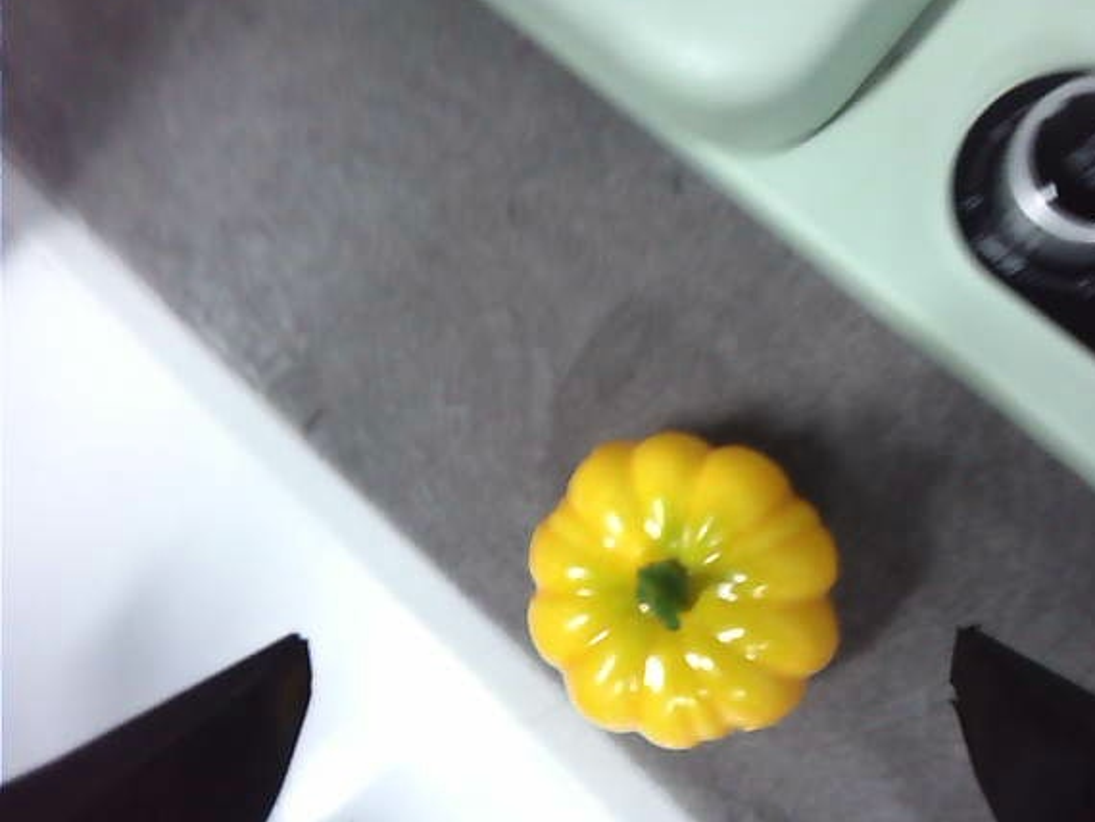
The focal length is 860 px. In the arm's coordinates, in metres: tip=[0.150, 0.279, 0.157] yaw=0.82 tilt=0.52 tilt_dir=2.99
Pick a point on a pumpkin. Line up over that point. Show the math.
Pumpkin: at (682, 588)
Where the gripper would land: (742, 598)
Offset right in the image ≈ -0.014 m
Offset up in the image ≈ 0.002 m
Image right, in the arm's axes = (cos(yaw), sin(yaw)) = (cos(0.82), sin(0.82)) = (0.682, 0.731)
Image up, in the arm's axes = (-sin(yaw), cos(yaw)) = (-0.731, 0.682)
Move = offset right × image right + offset up × image up = -0.014 × (0.682, 0.731) + 0.002 × (-0.731, 0.682) = (-0.011, -0.009) m
Goal = tip + move = (0.150, 0.279) + (-0.011, -0.009) = (0.139, 0.270) m
Distance to move = √((-0.011)² + (-0.009)²) = 0.014 m
Already lined up (within 0.02 m)? 0.014 < 0.02, so yes
